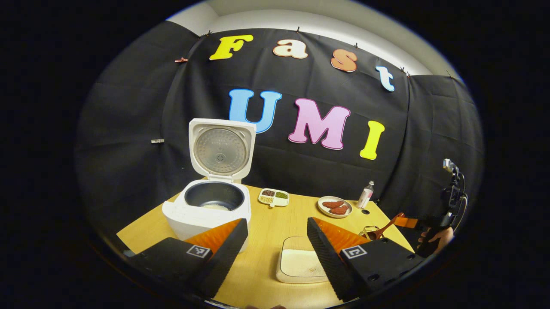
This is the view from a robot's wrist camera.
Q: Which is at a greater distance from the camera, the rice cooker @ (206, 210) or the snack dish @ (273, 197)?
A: snack dish
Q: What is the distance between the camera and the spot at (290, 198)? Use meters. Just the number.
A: 0.731
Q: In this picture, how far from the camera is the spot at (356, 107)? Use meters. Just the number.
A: 0.679
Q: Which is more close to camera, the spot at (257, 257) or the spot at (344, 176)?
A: spot at (257, 257)
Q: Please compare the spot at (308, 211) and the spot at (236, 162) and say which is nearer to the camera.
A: spot at (236, 162)
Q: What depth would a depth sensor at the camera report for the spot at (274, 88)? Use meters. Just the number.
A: 0.689
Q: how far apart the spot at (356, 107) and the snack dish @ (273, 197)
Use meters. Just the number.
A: 0.764
